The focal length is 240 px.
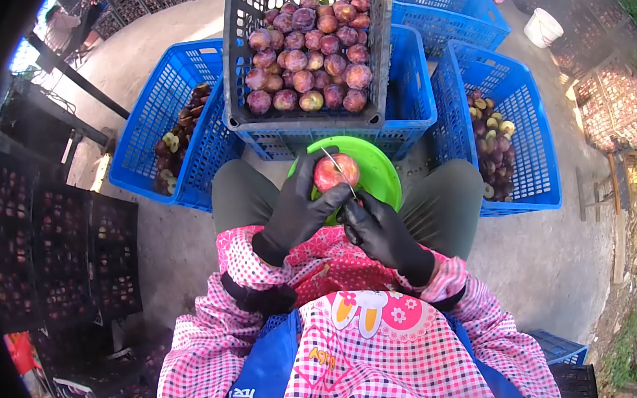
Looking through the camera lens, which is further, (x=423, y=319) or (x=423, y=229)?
(x=423, y=229)

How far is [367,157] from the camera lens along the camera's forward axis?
0.613 m

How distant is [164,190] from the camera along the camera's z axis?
80.7cm

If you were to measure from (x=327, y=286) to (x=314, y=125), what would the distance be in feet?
1.071

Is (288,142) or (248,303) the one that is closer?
(248,303)

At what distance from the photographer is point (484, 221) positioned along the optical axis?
73.9cm

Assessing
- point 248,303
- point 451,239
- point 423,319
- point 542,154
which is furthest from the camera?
point 542,154

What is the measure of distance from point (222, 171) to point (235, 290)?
27.4 centimetres

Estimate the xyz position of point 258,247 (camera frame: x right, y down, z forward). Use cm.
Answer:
(-8.2, 6.3, 31.3)

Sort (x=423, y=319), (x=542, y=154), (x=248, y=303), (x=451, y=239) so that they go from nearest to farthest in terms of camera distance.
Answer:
(x=423, y=319) → (x=248, y=303) → (x=451, y=239) → (x=542, y=154)

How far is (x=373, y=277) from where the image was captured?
0.358 metres

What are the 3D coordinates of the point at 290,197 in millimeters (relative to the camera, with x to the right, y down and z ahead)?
(-34, -3, 296)

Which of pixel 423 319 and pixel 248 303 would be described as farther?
pixel 248 303

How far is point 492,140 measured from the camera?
0.648 metres

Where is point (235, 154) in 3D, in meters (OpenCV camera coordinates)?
(-0.301, -0.161, 0.821)

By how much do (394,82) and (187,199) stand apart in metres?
0.798

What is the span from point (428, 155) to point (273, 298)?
0.720 meters

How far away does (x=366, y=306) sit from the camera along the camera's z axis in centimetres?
24.8

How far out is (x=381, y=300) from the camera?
26.0 centimetres

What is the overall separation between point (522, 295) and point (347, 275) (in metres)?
0.884

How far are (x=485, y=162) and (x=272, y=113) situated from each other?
69.9 cm

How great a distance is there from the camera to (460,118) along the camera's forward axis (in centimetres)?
55.5

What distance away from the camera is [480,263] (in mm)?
716
